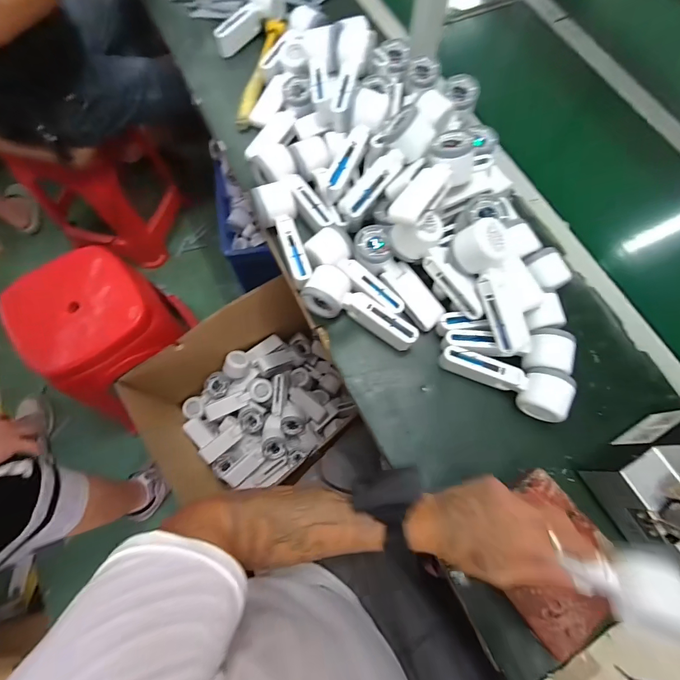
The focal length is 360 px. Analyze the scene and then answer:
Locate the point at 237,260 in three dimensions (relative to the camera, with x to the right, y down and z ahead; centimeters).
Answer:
(-30.3, -23.6, 106.7)

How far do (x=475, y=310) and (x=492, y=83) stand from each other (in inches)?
35.67

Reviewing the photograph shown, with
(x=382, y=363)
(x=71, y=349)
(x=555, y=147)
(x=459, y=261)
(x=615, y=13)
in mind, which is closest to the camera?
(x=459, y=261)

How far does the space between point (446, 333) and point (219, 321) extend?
1.651ft

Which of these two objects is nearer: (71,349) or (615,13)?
(71,349)

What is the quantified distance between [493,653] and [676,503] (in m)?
0.256

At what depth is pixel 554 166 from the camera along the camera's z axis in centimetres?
98.5

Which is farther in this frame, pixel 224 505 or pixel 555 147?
pixel 555 147

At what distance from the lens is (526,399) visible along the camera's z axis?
46.2 cm

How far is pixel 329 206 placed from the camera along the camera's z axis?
538mm

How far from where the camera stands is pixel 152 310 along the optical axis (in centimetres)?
83.2

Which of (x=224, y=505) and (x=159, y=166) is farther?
(x=159, y=166)

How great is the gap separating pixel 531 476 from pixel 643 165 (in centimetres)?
76.6

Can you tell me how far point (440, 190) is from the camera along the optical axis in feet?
1.482

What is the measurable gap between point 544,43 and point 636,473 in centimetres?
97.9

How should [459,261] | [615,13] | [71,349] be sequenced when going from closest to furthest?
[459,261], [71,349], [615,13]

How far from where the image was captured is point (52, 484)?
66.2cm

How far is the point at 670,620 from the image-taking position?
310 millimetres

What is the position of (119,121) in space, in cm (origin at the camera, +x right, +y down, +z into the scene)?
(-56.4, -55.7, 92.6)

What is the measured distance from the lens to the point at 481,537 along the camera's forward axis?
0.332 meters

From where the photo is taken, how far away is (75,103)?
0.832 meters

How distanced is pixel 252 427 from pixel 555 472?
632mm

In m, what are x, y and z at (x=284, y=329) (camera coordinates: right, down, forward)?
(-0.153, -0.029, 0.998)
